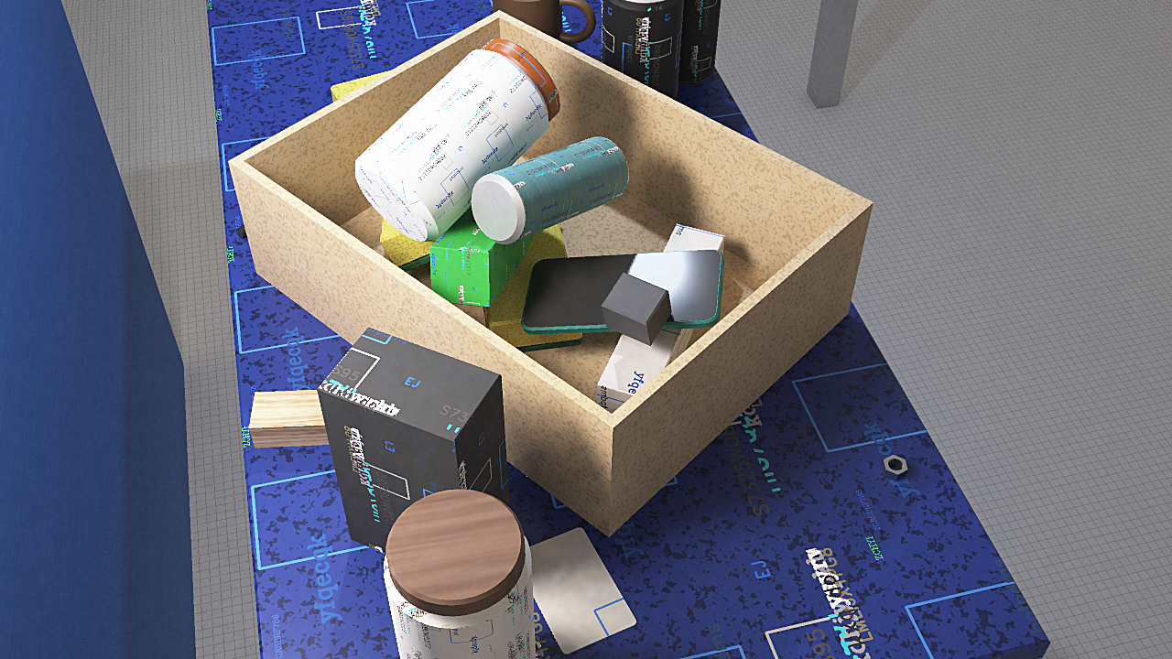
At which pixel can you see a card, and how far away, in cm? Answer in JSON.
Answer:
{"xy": [576, 591], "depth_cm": 82.9}

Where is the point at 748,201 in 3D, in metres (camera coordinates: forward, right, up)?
(1.013, 0.134, 0.105)

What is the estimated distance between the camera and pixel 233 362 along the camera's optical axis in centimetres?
215.2

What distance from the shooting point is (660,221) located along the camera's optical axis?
1091 mm

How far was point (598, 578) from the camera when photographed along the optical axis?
83.6cm

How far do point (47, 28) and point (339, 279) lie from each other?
81.9cm

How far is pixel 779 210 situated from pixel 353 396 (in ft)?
1.360

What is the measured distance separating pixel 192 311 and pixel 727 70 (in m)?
1.301

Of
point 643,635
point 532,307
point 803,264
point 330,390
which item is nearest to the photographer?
point 330,390

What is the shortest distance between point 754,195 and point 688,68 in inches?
10.71

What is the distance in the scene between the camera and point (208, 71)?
2.771m

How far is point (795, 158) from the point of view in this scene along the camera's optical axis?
2.567 m

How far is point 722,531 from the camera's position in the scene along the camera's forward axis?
86.5 cm

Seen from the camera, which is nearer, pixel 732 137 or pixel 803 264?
pixel 803 264

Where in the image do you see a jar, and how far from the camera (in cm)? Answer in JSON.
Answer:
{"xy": [461, 579], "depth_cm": 65.9}

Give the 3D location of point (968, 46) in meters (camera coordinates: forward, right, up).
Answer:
(2.867, 0.894, 0.662)

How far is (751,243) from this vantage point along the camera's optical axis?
40.88 inches

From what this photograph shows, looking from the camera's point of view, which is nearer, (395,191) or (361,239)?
(395,191)

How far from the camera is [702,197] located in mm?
1049
